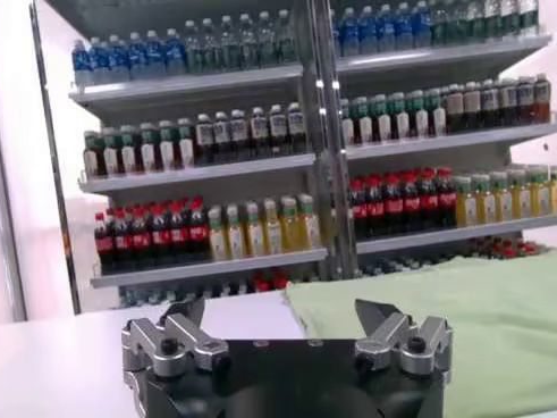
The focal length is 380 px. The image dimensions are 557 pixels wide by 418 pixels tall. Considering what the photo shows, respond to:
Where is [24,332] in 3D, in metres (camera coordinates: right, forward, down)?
(-0.443, 0.619, 0.214)

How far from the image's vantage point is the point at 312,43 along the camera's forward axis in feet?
4.276

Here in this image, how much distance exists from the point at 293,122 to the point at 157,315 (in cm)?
98.0

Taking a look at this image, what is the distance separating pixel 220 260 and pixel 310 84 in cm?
72.2

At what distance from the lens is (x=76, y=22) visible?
1.526 metres

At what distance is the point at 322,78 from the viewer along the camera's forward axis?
1.302 metres

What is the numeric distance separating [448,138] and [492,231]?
400 mm

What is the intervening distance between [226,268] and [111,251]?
436 mm

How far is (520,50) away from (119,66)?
1.566 meters

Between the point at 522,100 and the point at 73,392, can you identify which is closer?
the point at 73,392

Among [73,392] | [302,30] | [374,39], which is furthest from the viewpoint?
[374,39]

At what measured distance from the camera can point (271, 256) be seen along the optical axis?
139.9cm

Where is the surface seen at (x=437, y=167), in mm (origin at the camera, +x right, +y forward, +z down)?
(737, 1785, -192)

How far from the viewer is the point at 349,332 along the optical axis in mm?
496

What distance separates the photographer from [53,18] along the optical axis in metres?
1.480

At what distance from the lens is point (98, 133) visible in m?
1.375

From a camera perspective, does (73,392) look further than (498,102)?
No

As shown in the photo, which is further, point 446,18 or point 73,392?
point 446,18

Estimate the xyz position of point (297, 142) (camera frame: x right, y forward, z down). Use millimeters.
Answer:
(71, 1446, -253)

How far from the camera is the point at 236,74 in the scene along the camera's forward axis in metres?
1.393

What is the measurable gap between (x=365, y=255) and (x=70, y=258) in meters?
1.167

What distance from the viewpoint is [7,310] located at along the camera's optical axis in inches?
75.55

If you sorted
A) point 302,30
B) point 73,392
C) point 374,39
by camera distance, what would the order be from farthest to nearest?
point 374,39 > point 302,30 > point 73,392
